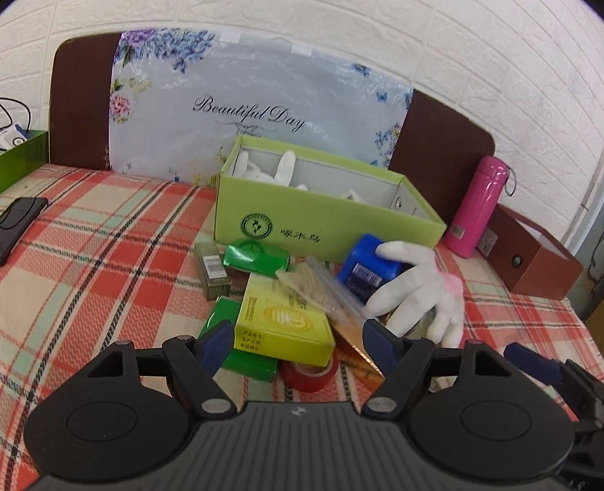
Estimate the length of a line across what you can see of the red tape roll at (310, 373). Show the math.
Actual size ≈ 4.6 cm
Edges: (280, 379), (337, 369)
Size in the image = √((337 − 280)² + (379 − 369)²) = 58 px
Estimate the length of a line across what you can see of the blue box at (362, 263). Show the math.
Actual size ≈ 4.8 cm
Edges: (350, 252), (385, 283)
Size in the image = √((385 − 350)² + (283 − 252)²) = 47 px
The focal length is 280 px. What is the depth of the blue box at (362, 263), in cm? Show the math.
Distance from the camera = focal length × actual size / size in the image = 280 × 4.8 / 47 = 28.6 cm
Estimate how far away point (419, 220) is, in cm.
31.0
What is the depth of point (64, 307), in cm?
18.9
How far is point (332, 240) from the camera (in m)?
0.324
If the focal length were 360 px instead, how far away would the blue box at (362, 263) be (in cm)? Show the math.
Distance from the camera = focal length × actual size / size in the image = 360 × 4.8 / 47 = 36.8 cm
